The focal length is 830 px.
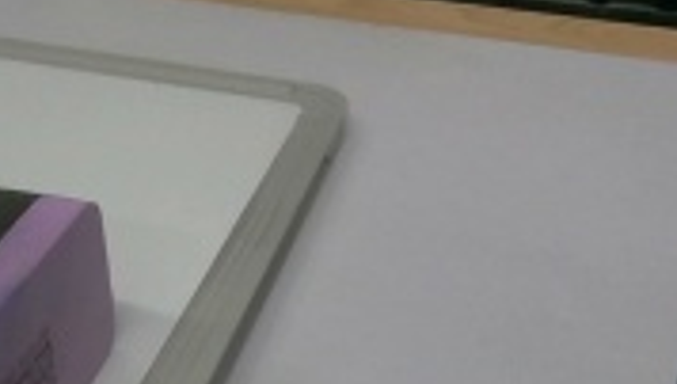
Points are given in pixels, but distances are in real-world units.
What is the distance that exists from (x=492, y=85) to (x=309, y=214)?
13.4 centimetres

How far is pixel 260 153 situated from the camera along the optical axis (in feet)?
1.027

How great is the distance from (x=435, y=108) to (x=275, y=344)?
162 mm

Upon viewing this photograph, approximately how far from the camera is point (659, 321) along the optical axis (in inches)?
10.37

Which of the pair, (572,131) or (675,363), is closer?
(675,363)

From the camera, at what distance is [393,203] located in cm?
30.4

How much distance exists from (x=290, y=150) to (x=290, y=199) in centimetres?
3.2

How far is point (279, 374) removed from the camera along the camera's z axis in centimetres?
22.8

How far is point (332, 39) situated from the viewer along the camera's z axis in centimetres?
41.5

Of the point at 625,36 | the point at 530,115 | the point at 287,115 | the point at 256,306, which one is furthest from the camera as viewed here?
the point at 625,36

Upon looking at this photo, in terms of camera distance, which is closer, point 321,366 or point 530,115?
point 321,366

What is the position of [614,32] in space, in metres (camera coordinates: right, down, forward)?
(0.150, -0.088, 0.511)

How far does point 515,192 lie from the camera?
1.039 ft

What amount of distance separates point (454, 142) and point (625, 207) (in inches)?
2.62

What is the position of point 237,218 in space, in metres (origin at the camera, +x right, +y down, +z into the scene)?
(-0.034, 0.009, 0.278)

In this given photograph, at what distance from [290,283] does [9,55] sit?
194 mm

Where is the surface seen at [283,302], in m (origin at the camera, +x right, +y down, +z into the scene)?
(-0.017, 0.034, 0.253)

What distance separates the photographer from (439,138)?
1.129ft

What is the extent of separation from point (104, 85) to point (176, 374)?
0.575 feet

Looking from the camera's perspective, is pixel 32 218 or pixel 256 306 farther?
pixel 256 306

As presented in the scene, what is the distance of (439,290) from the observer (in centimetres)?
26.6

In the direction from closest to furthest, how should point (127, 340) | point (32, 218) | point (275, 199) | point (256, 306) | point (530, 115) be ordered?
point (32, 218) < point (127, 340) < point (256, 306) < point (275, 199) < point (530, 115)

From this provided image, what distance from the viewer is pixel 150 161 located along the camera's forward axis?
302 mm
